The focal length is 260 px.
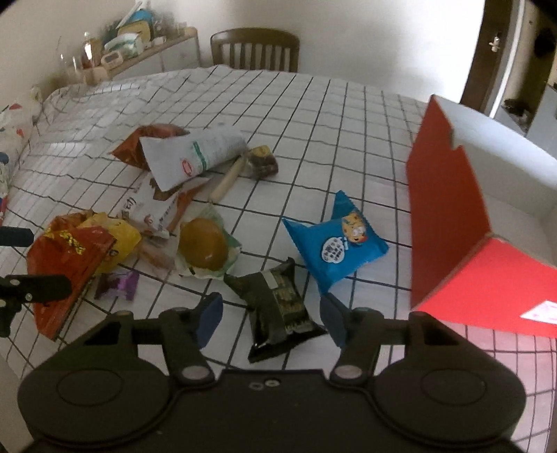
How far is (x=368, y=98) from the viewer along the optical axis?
1.392 ft

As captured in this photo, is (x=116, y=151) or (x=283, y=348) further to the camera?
(x=116, y=151)

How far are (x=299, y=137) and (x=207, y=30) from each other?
3.549 ft

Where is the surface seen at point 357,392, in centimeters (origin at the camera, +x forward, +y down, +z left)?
(4.9, 3.5, -1.9)

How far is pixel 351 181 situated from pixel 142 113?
1.291ft

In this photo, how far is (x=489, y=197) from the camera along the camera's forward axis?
0.876 feet

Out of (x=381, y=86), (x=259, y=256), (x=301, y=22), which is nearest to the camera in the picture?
(x=259, y=256)

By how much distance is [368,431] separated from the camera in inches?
1.43

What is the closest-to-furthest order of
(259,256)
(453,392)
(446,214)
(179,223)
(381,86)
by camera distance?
(453,392) → (446,214) → (259,256) → (179,223) → (381,86)

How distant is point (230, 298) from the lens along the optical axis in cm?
19.7

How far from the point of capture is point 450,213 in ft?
0.50

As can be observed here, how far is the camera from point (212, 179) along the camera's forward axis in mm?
279

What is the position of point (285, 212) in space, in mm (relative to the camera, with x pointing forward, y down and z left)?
(249, -25, -11)

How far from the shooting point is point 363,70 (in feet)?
3.04

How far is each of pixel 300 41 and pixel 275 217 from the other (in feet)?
3.50

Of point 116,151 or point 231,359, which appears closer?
point 231,359

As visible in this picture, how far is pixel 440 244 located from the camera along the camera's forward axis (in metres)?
0.16

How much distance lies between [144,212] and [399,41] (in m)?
1.16

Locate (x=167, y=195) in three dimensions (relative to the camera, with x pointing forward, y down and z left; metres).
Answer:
(0.226, -0.040, 0.099)

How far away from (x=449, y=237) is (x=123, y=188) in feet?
1.10

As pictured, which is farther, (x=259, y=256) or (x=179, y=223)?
(x=179, y=223)

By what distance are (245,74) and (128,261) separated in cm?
47.9

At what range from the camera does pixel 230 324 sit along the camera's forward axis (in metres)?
0.18
